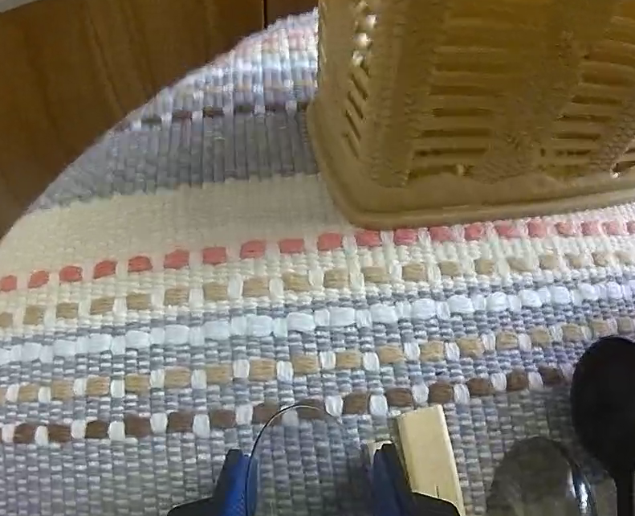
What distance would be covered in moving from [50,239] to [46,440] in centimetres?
7.3

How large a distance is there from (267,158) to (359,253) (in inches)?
2.03

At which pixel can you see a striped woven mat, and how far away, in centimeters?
(155, 309), 14.8 centimeters

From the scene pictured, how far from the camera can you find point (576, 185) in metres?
0.165

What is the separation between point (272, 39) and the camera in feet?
0.740

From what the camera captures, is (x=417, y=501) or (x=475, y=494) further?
(x=475, y=494)

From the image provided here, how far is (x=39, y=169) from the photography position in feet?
1.213

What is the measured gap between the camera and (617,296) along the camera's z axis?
0.158 metres

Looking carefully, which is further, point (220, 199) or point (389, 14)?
point (220, 199)

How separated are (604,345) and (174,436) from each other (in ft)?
0.432

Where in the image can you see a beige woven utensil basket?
(516, 51)

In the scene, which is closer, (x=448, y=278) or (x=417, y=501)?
(x=417, y=501)

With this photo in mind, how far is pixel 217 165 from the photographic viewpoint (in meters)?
0.178

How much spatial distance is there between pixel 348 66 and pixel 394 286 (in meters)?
0.069

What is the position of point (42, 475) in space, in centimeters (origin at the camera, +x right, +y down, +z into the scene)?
(-8.2, 6.1, 11.9)

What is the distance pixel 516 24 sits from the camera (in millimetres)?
100

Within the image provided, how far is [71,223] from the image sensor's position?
165 millimetres

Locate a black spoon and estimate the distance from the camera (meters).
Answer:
(614, 397), 0.124 meters

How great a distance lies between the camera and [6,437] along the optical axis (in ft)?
0.407

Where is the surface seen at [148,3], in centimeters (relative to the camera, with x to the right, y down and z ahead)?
(-10.5, -16.7, 27.4)
